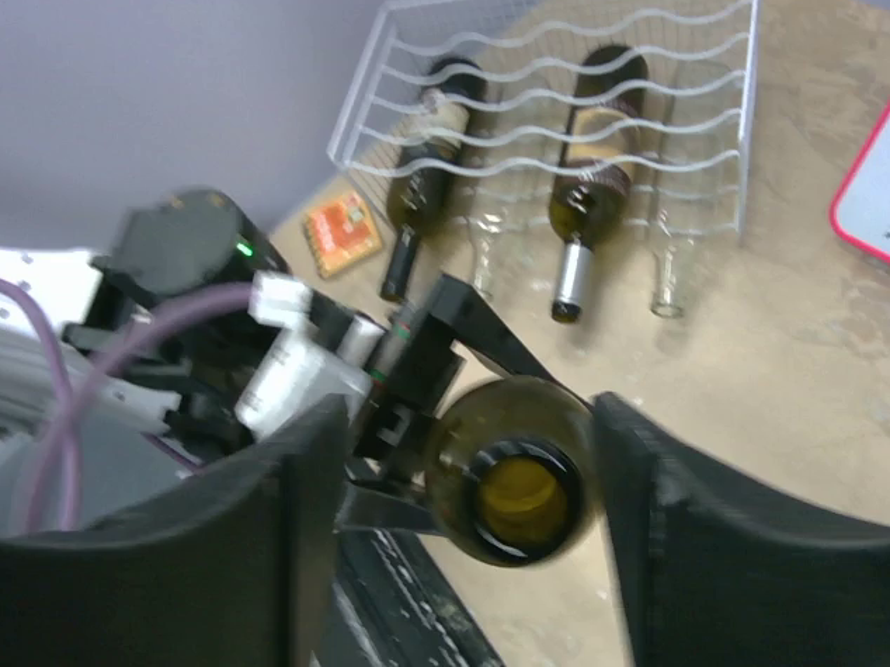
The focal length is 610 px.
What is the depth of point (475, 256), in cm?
64.4
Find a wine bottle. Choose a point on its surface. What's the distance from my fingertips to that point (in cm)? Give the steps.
Where the fingertips would meet: pixel (470, 402), depth ≈ 15.0 cm
Wine bottle: pixel (508, 466), depth ≈ 20.9 cm
Ahead = object depth - fingertip depth = 20.9 - 15.0 = 5.9 cm
Right of the fingertips ≈ 1.2 cm
Down from the fingertips ≈ 2.8 cm
Straight-line distance = √(ahead² + right² + down²) = √(5.9² + 1.2² + 2.8²) = 6.6 cm
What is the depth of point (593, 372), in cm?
56.7
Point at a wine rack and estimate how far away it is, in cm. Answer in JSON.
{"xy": [525, 34], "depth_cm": 78.3}
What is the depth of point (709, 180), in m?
0.603
